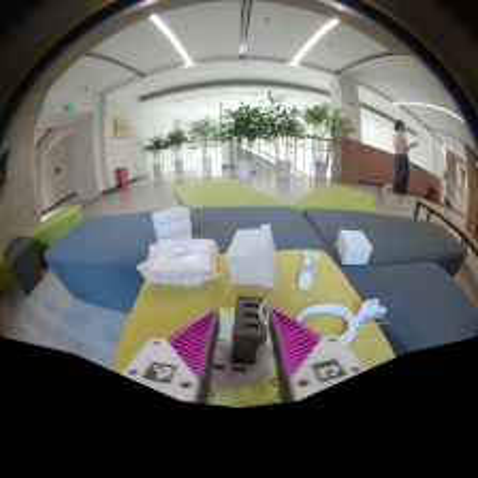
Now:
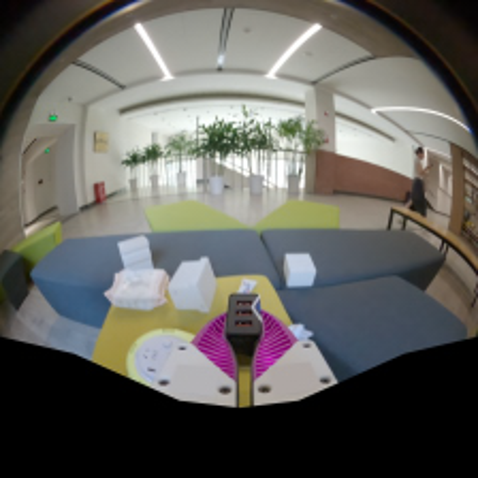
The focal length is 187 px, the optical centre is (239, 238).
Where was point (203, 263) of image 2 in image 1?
[267, 230]
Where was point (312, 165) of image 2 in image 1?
[339, 153]
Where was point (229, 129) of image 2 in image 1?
[255, 114]
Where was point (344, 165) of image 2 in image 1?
[370, 155]
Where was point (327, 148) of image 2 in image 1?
[353, 137]
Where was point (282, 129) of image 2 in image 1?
[309, 116]
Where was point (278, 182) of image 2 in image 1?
[305, 169]
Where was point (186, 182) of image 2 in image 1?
[211, 167]
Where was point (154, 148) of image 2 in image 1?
[178, 133]
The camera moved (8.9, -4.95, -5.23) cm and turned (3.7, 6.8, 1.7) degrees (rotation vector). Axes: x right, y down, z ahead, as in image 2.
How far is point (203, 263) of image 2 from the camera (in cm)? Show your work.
Same point in image 1: (267, 230)
Lens distortion: small
Without the rotation = (267, 230) rotated by (-3.7, -6.8, -1.7) degrees = (245, 242)
Shift in x = 245 - 203 = 42 px
Pixels from centre = 245 - 239 = 6 px
Depth = (focal length · move right - pixels from centre · move ahead) / shift = (187 · 8.9 - 6 · (-5.23)) / 42 = (1664.3 - (-31.38)) / 42 = 1695.68 / 42 = 40.4 cm
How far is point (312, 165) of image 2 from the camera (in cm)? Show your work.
Same point in image 1: (339, 153)
Lens distortion: too large to triangulate
Depth ≈ 428.6 cm
